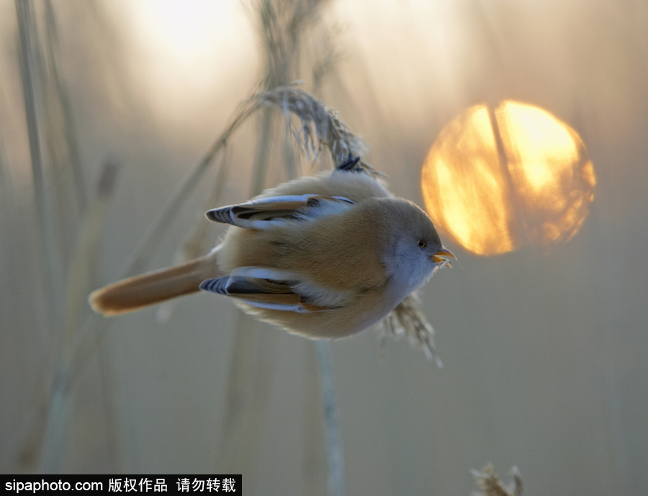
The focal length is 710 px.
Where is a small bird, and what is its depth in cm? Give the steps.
Position in the image: (305, 256)
Edges: (92, 294), (438, 236)
Size in pixels = √((438 - 92)² + (294 - 236)²) = 351 px
True size ≈ 14.5 cm
Distance from the camera = focal length × true size / size in pixels = 710 × 14.5 / 351 = 29.3 cm
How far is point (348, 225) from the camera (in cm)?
29.1
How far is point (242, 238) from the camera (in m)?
0.306
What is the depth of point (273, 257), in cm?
29.6
